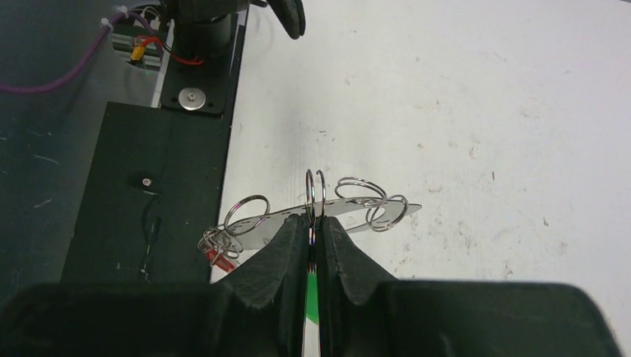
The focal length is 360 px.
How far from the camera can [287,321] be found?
0.081 m

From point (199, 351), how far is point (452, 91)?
20.95 inches

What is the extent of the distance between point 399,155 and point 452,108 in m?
0.117

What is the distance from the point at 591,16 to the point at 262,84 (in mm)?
620

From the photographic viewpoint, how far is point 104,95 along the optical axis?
39.1 centimetres

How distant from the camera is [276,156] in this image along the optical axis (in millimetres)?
414

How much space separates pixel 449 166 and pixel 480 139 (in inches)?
2.79

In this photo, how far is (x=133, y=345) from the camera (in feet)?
0.098

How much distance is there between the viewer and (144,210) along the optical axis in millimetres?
361

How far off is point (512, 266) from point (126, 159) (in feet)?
1.531

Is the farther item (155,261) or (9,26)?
(9,26)

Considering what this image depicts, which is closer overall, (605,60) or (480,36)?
(480,36)

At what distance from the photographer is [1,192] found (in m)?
0.340

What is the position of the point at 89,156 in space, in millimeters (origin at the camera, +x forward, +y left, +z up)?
(368, 233, 23)

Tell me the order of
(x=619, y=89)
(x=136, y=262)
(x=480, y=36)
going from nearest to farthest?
(x=136, y=262)
(x=480, y=36)
(x=619, y=89)

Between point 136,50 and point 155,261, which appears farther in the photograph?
point 136,50

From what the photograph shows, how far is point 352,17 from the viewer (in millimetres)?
507

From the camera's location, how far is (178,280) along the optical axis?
349 mm

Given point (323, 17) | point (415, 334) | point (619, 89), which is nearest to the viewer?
point (415, 334)

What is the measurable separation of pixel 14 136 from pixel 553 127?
2.241 ft

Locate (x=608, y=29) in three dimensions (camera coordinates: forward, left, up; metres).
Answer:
(0.631, -0.528, 0.269)

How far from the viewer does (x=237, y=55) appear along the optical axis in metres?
0.445

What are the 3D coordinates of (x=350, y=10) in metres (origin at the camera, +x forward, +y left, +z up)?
(0.510, -0.051, 0.242)
